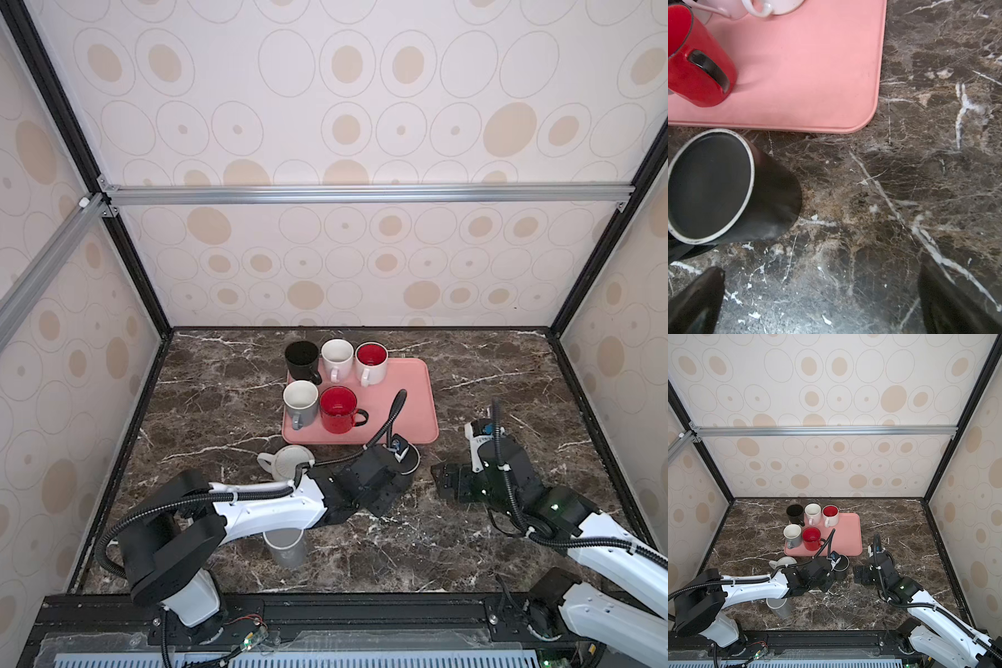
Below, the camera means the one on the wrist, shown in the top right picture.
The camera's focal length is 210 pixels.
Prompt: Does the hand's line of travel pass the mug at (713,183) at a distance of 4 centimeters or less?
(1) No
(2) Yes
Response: 1

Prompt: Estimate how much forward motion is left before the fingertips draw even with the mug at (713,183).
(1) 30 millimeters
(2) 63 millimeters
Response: 2

